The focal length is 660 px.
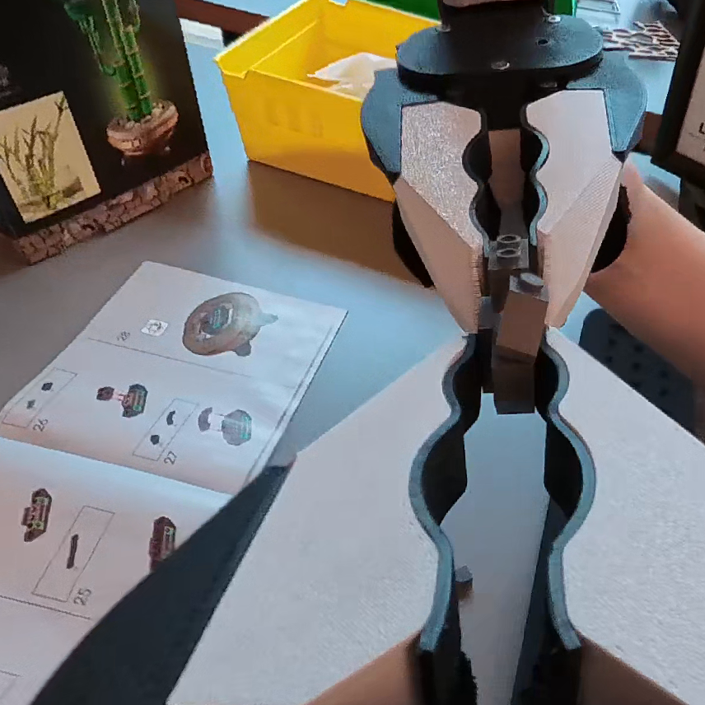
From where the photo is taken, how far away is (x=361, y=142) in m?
0.650

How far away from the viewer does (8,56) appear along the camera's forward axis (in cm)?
53.8

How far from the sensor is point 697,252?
0.347 metres

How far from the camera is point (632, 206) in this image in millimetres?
298

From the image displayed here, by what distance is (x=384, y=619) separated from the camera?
0.073 m

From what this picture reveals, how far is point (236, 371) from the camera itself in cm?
53.5

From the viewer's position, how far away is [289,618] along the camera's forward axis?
0.075 metres

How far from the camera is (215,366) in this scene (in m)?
0.537
